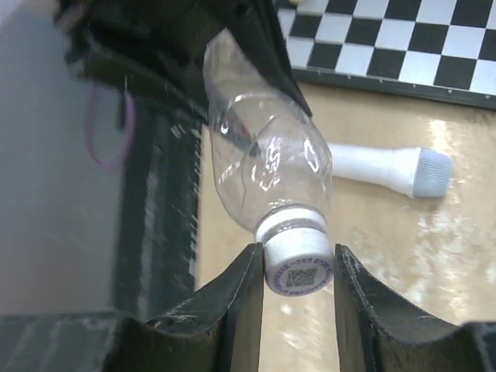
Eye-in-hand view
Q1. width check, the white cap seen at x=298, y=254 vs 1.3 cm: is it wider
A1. yes

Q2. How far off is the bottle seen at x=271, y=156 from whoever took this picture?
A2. 16.5 cm

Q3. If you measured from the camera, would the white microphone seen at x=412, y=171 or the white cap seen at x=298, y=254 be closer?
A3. the white cap

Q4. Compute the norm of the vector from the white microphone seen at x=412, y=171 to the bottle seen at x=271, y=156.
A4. 19.9 cm

